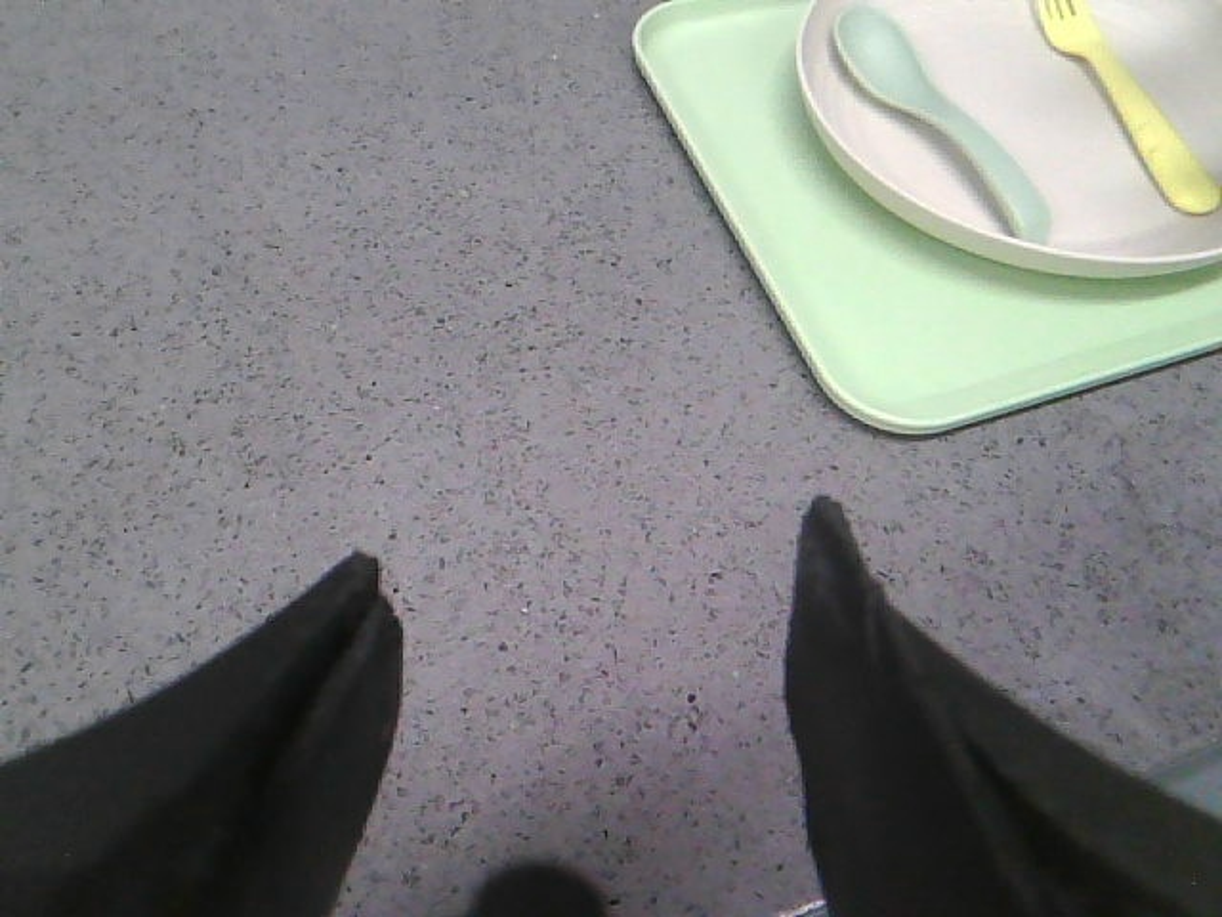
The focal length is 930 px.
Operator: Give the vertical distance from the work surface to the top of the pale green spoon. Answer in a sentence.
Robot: It reaches 0.025 m.
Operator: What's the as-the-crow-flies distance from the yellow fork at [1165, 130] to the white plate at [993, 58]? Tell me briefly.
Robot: About 0.086 m apart.
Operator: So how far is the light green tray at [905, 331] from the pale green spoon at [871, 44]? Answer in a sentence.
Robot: My estimate is 0.153 m.
